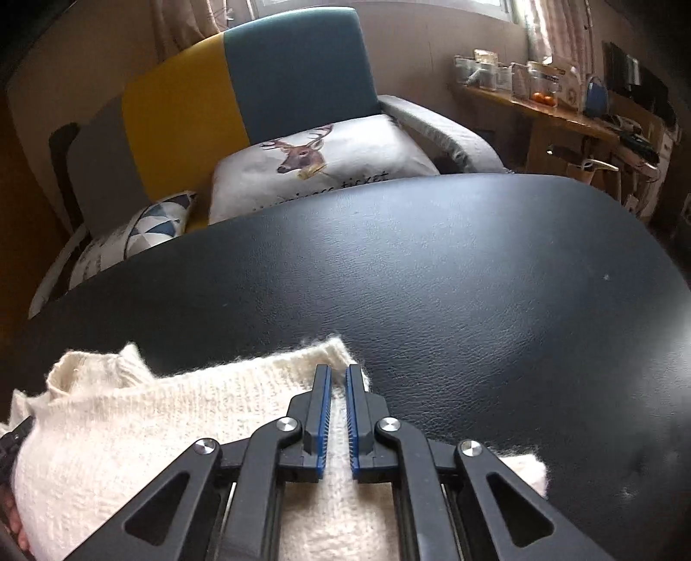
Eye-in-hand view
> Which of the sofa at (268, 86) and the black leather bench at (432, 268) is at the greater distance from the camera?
My answer is the sofa.
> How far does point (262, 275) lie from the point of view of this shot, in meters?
About 0.181 meters from the camera.
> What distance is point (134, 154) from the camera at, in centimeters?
Somewhere near 53.5 centimeters.
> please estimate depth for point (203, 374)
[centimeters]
13.3 centimeters or so.
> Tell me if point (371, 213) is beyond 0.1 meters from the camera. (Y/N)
Y.
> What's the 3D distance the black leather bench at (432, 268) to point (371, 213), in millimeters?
Best guess: 75 millimeters.
